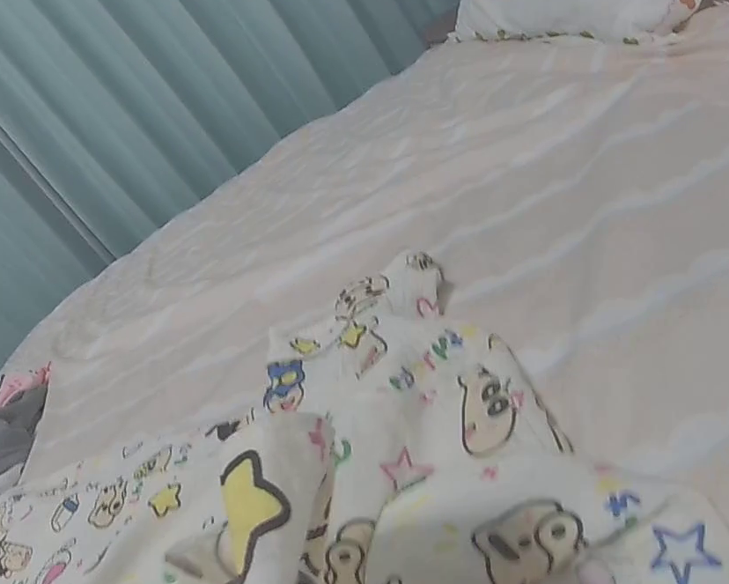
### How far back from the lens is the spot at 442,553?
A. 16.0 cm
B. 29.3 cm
A.

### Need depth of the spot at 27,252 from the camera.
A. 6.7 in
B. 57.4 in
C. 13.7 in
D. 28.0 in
B.

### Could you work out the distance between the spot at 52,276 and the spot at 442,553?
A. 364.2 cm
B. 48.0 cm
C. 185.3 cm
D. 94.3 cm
C.

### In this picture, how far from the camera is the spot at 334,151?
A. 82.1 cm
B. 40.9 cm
A.

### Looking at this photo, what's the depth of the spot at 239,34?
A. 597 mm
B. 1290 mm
B.

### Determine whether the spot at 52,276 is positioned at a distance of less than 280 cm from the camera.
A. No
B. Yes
B.

